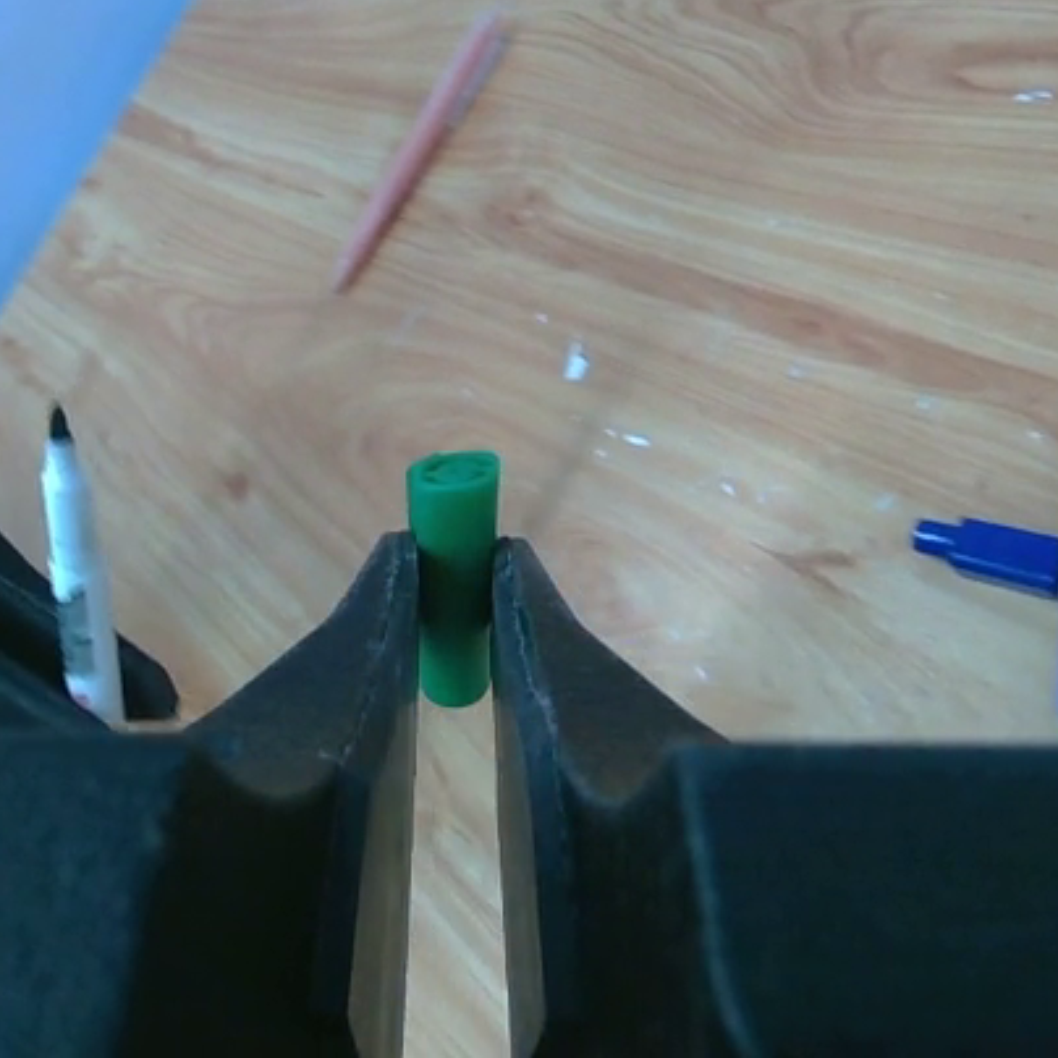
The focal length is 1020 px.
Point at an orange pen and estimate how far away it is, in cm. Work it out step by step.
Location: (477, 56)
Endpoints: (334, 290), (502, 15)
Apparent size = √((502 − 334)² + (290 − 15)²) = 322 px
Actual size ≈ 14.5 cm
Distance from the camera = focal length × actual size / apparent size = 1020 × 14.5 / 322 = 45.9 cm
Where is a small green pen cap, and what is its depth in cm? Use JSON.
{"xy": [454, 488], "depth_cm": 13.2}
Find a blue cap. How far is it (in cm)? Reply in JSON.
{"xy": [983, 548], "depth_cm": 24.1}
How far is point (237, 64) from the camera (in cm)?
61.8
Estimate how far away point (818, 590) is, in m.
0.27
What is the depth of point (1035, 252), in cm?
27.2
